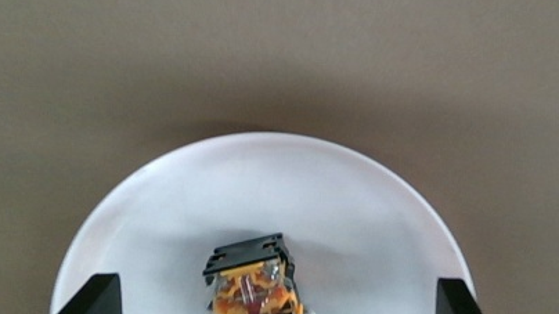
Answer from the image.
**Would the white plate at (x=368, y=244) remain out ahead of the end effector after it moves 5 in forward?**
No

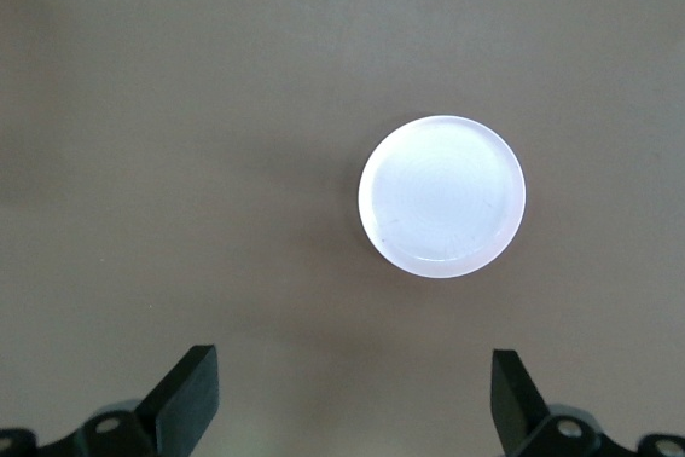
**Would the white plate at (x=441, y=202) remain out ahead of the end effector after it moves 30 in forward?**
No

